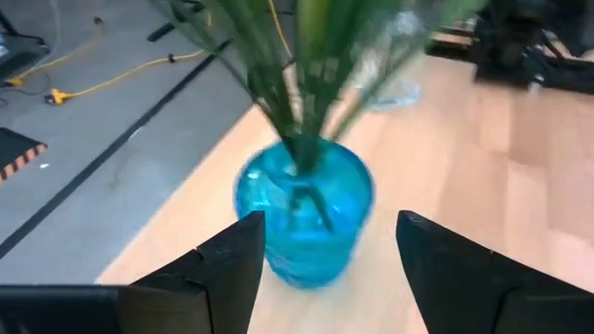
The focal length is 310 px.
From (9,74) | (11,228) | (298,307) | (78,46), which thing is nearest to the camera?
(298,307)

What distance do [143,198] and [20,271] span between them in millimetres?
592

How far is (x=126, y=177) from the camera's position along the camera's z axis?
1719 millimetres

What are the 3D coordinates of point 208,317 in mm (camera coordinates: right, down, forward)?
(-17, 29, 58)

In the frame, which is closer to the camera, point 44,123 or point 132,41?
point 44,123

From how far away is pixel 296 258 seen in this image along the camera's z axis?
0.161 meters

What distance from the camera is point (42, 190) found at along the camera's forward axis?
1.680m

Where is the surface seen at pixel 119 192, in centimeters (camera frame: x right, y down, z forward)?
(-95.5, 13.9, 165.0)

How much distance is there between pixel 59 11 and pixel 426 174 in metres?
4.096

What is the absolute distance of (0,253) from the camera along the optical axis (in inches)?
56.96

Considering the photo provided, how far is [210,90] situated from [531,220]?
2.149m

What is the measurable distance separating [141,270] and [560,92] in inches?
26.64

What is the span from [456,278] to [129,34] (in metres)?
3.426

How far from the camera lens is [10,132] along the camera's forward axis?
1982 millimetres

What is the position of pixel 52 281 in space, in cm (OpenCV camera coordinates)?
(-108.2, 50.8, 134.3)

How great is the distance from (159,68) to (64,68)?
0.824 meters

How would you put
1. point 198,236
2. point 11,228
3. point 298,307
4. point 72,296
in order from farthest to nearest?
point 11,228
point 298,307
point 198,236
point 72,296

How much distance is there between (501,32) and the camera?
0.518m

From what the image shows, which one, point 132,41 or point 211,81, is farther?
point 132,41

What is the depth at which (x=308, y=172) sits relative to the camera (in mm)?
142

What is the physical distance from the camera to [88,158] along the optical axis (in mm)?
1823

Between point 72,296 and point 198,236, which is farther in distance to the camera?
point 198,236

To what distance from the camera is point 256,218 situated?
0.315 ft
